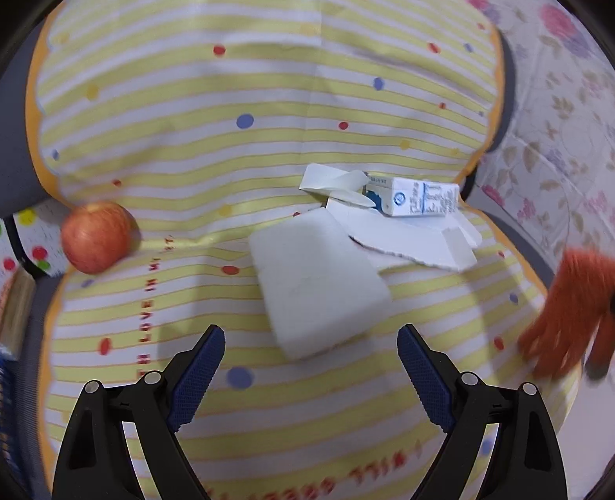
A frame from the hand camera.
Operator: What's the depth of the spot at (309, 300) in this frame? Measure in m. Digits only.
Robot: 0.137
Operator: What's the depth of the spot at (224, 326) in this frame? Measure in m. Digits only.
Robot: 0.146
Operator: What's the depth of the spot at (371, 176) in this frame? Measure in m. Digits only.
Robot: 0.264
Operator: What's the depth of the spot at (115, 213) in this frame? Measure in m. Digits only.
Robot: 0.177
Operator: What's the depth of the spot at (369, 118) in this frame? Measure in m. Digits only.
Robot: 0.216
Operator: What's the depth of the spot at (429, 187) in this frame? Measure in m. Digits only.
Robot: 0.237
